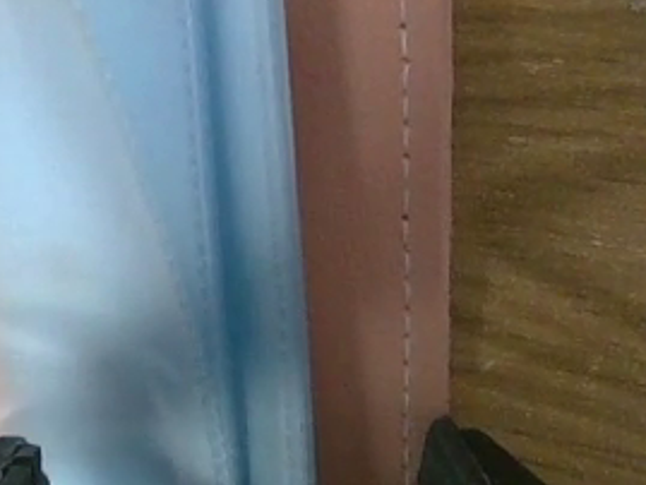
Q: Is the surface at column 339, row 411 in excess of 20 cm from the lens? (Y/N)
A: N
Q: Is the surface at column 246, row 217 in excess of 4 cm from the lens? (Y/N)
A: Y
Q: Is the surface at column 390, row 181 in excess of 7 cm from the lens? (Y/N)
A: Y
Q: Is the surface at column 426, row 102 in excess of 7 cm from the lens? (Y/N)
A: Y
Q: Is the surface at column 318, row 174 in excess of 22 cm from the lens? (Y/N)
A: N
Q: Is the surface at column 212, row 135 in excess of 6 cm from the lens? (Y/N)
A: Y
